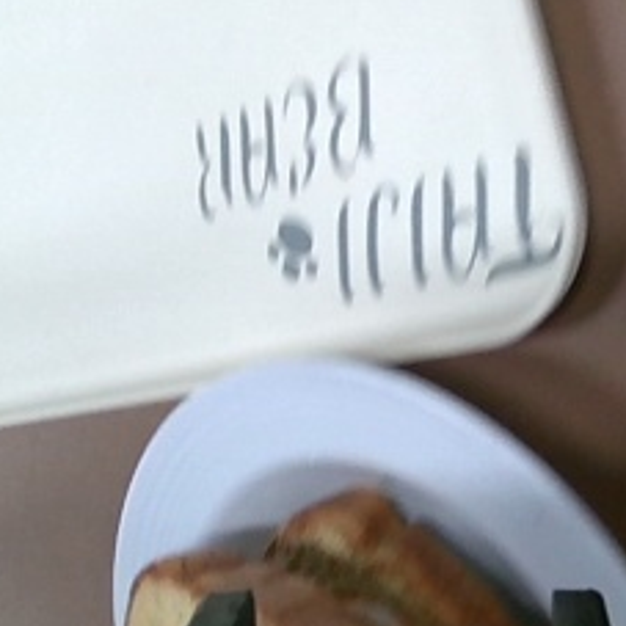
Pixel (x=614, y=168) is 0.000 m above the tabletop.
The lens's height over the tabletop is 0.236 m.
